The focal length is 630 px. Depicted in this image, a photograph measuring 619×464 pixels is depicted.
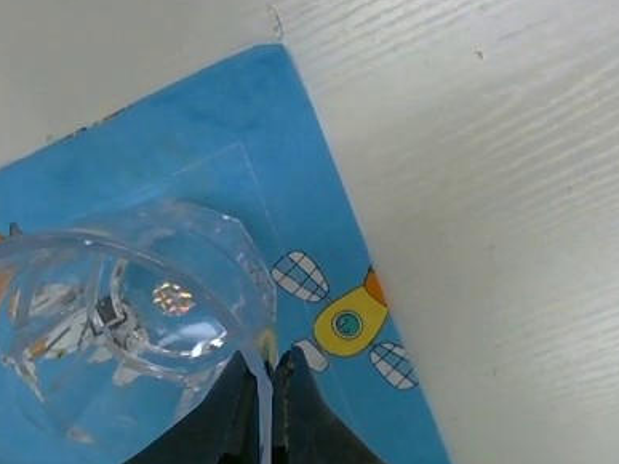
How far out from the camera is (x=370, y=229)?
225 millimetres

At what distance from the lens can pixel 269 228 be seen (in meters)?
0.230

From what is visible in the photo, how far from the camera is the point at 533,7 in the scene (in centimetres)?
20.1

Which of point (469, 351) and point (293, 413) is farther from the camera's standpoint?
point (469, 351)

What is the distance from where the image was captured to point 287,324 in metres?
0.238

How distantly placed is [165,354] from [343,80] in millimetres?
112

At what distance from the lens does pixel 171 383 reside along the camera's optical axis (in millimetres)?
217

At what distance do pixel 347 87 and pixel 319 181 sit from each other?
0.033m

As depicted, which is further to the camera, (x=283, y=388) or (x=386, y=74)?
(x=386, y=74)

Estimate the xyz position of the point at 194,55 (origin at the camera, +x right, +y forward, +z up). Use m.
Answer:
(-0.039, 0.219, 0.060)

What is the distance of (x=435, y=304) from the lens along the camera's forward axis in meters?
0.228

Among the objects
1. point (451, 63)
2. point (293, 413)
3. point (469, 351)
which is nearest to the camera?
point (293, 413)

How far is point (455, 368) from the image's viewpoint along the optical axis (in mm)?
233

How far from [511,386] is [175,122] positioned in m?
0.155

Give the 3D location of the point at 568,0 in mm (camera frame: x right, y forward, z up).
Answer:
(79, 199, 70)

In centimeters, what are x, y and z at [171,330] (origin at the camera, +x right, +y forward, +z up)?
(-4.9, 22.1, -3.5)

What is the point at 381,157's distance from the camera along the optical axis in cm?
21.9

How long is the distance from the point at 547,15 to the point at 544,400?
13.3 cm

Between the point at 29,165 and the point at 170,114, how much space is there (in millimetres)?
60

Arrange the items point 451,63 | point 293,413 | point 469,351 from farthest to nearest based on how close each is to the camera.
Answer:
point 469,351 > point 451,63 > point 293,413

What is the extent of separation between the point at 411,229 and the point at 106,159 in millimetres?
114

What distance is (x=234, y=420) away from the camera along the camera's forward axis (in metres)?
0.097
